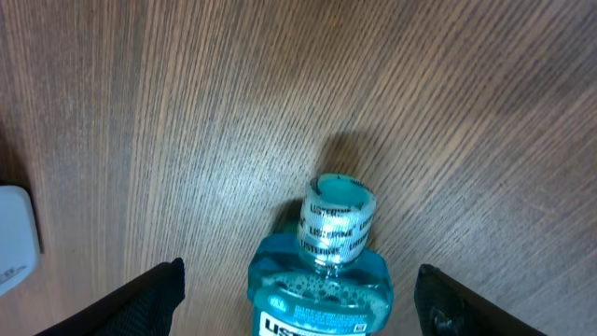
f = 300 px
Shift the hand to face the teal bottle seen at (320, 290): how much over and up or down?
1.2 cm right; 3.9 cm down.
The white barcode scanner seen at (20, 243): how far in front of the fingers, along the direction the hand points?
8.7 cm.
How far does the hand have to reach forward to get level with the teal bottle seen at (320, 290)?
3.2 cm.
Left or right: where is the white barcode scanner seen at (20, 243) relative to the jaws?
Left.
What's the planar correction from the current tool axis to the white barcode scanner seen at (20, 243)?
18.3 cm left; 5.7 cm down.
